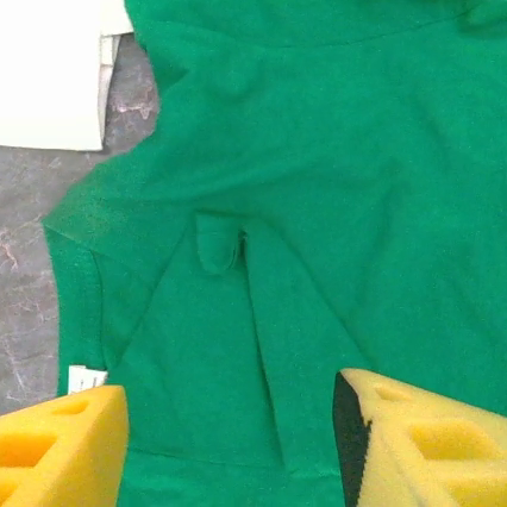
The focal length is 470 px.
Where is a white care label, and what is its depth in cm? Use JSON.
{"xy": [83, 379], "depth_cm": 25.1}
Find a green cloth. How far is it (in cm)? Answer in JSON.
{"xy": [367, 186], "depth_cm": 24.5}
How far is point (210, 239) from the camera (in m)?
0.250
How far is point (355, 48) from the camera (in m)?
0.248
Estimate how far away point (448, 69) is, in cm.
24.3
